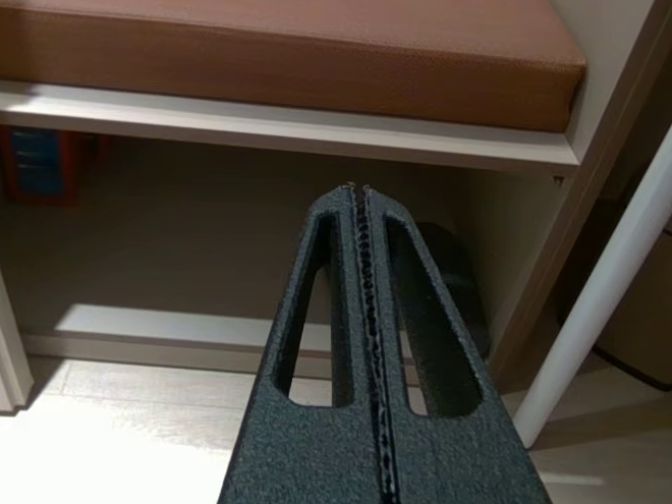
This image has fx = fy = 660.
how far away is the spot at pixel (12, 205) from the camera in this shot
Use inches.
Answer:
41.5 in
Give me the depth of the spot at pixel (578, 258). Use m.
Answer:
1.038 m
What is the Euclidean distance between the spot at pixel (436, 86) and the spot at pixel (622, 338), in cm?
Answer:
54.3 cm
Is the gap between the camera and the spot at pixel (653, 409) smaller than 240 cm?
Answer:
yes
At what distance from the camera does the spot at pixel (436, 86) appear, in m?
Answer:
0.697 m
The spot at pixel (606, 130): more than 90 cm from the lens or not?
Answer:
no
